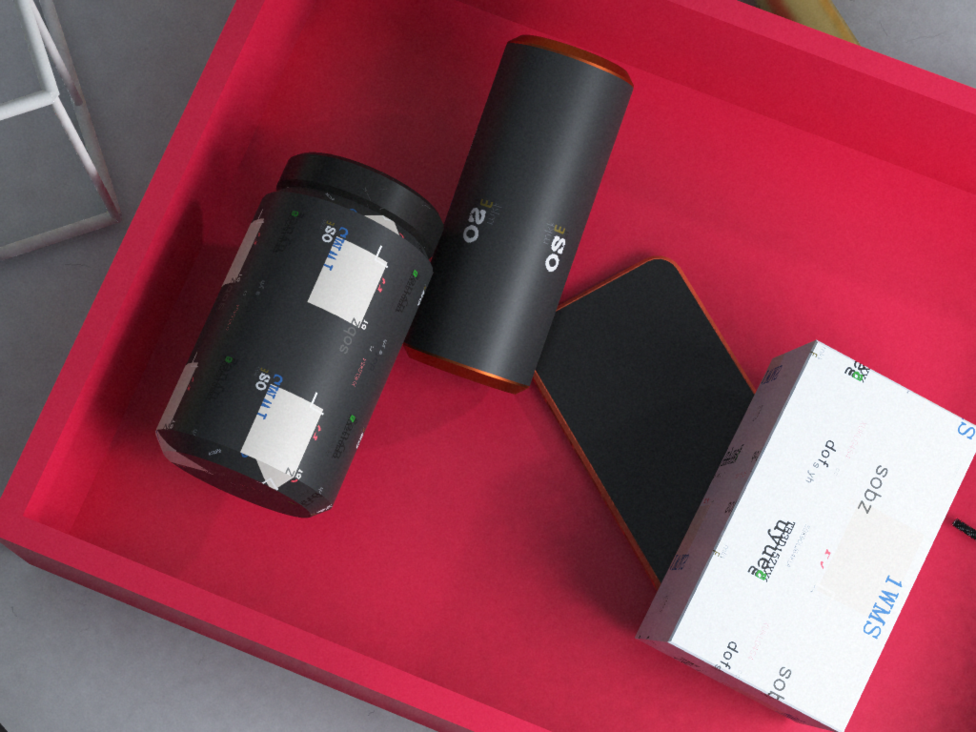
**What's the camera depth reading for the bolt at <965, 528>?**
about 31.2 inches

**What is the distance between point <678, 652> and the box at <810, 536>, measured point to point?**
about 2.6 inches

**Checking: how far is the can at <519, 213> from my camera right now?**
about 29.9 inches

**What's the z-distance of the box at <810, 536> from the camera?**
about 28.3 inches

